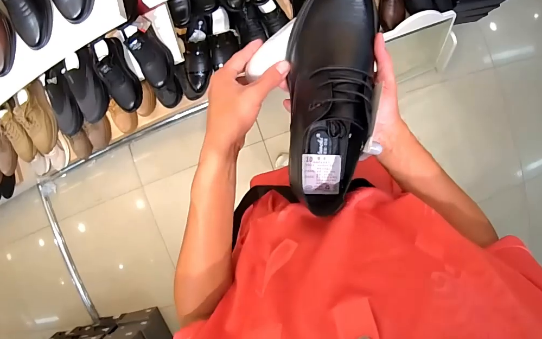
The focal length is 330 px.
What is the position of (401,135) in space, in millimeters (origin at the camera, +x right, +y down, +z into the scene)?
(155, -42, 376)

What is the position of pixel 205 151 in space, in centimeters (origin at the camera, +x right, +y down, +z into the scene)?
(-7.1, -2.0, 36.0)

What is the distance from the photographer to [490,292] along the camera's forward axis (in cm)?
20.7

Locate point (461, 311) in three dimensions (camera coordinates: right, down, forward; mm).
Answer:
(142, 103, 201)

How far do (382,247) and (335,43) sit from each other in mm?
216

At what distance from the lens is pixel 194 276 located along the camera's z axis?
370 millimetres

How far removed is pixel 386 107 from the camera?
0.365 m

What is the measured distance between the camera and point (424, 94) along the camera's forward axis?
1337 millimetres

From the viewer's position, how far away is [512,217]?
4.074 ft

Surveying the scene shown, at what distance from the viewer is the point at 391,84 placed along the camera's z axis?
35.1cm

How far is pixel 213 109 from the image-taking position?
0.365 metres

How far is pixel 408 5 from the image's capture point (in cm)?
103.6

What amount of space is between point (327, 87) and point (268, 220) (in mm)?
188

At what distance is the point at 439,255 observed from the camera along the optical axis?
0.269 meters

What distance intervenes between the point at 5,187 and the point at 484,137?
2.271m
